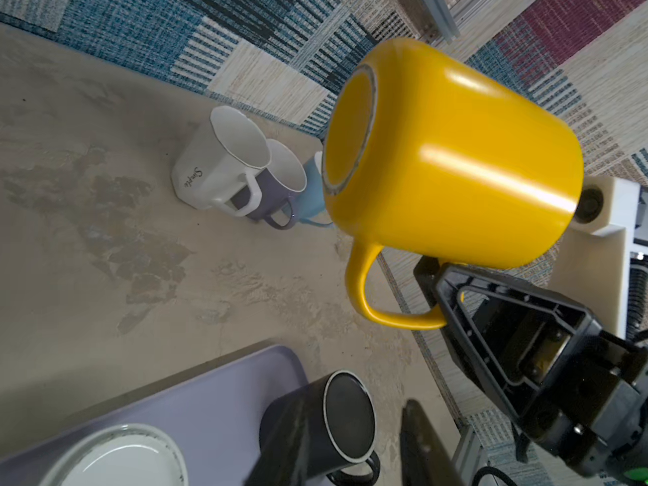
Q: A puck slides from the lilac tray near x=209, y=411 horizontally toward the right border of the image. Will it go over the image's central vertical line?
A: yes
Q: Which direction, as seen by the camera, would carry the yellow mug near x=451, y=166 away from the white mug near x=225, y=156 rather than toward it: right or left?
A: right
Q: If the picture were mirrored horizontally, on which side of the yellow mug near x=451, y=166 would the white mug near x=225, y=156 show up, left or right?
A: right
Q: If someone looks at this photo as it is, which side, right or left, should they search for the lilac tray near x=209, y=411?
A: left
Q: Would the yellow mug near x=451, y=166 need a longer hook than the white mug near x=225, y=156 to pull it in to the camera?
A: no
